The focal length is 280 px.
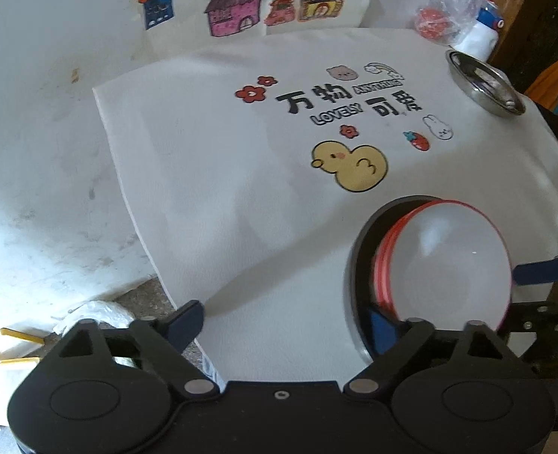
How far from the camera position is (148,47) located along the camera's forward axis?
272 millimetres

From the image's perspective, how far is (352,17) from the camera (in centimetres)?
37.5

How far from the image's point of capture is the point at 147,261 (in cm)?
69.9

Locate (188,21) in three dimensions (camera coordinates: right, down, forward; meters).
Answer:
(-0.114, -0.259, 0.271)

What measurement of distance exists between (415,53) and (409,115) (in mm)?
212

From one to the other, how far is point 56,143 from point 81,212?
6.43 inches

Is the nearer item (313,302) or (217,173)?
(313,302)

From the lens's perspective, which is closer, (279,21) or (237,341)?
(237,341)

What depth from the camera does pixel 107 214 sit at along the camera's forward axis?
46.4cm

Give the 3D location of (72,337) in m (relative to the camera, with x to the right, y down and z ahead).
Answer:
(-0.071, 0.037, 0.072)

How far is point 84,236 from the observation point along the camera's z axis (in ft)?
1.53

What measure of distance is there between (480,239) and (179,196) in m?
0.21

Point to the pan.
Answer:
[354,264]

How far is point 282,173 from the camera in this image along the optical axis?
229 mm

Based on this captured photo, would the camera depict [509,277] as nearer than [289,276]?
Yes

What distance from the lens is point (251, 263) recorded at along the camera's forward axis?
190 millimetres

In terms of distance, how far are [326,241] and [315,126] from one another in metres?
0.12

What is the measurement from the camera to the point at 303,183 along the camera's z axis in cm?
22.6
